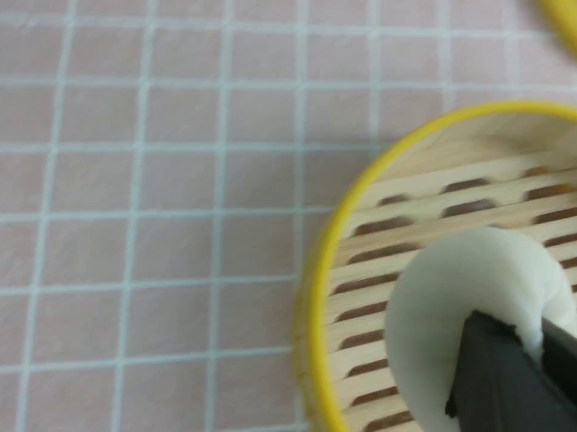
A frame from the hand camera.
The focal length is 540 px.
From the viewpoint of this photo, pixel (562, 176) is 29.2 centimetres away.
Depth comparison of pixel (46, 407) and pixel (368, 41): the farther is pixel (368, 41).
Pixel (271, 339) and pixel (46, 407) are 11.8 centimetres apart.
From the lens, pixel (182, 270) is about 29.3 centimetres away.
The depth of pixel (271, 339) is 29.1 centimetres.
The estimated depth of pixel (142, 302) from the camera is 28.8 centimetres.
The camera depth at pixel (15, 381) is 27.5 centimetres.
